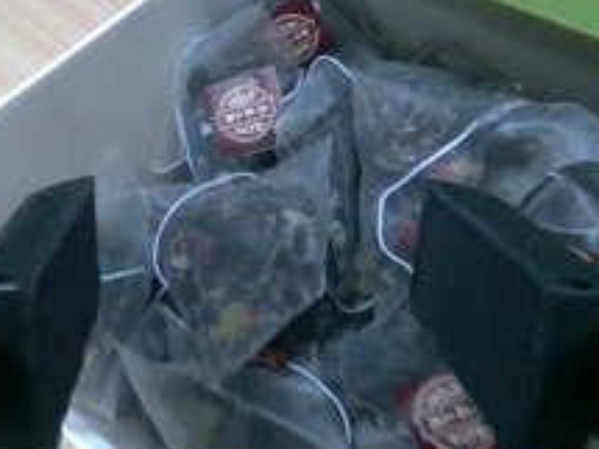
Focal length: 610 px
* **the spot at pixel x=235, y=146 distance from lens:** 15.7 centimeters.
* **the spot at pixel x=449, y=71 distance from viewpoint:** 16.3 centimeters.
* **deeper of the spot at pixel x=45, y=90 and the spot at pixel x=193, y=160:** The spot at pixel x=193, y=160.
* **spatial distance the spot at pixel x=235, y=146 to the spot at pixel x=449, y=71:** 5.9 centimeters.
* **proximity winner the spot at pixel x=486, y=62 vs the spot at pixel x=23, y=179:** The spot at pixel x=23, y=179.
